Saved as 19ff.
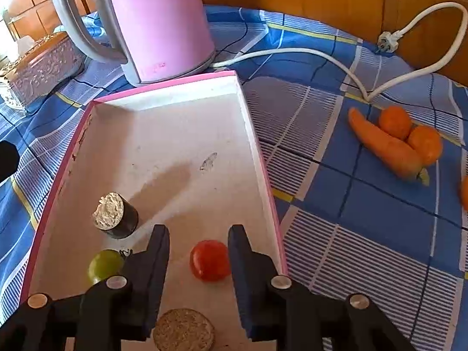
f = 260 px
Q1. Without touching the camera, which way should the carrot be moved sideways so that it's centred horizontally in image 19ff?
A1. Left.

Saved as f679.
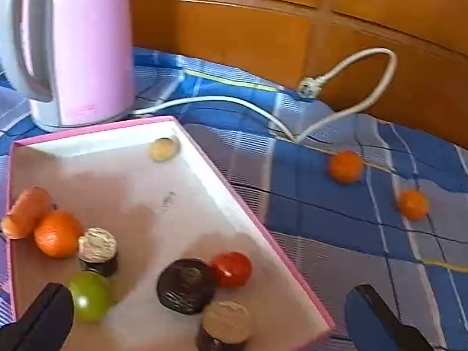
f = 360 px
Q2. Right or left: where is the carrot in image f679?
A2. Left.

